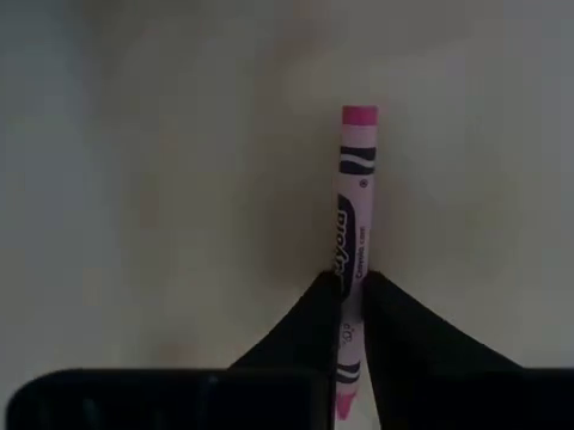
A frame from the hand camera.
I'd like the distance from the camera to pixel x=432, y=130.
Roughly 0.100 meters.
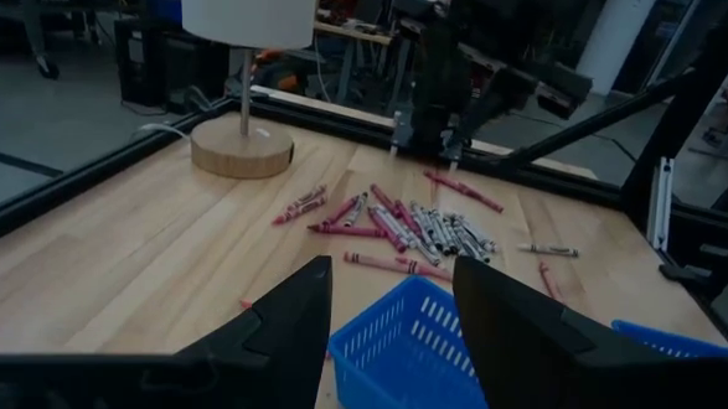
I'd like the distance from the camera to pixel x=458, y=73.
Roughly 0.604 meters.
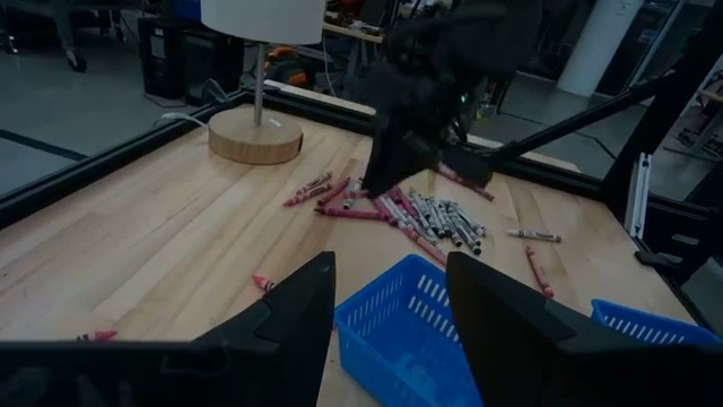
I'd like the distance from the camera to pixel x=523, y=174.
Roughly 0.693 meters.
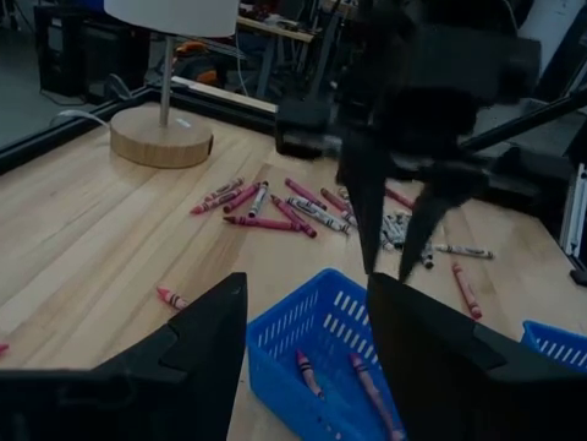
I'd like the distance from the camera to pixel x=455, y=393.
Roughly 0.066 meters.
